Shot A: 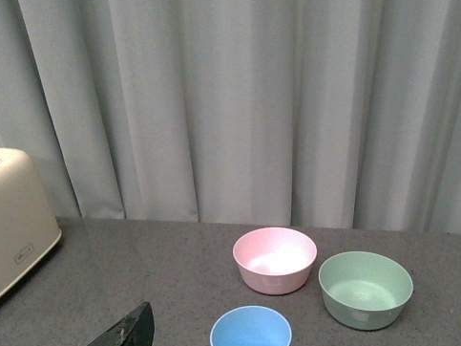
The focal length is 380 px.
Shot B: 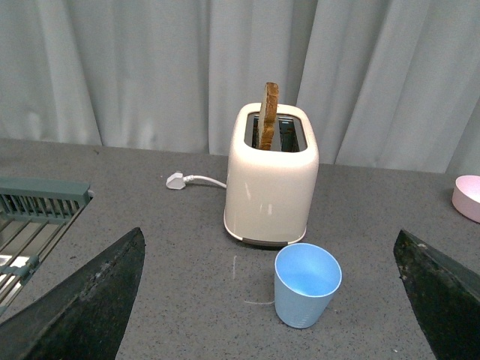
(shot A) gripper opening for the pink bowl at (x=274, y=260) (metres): 0.113
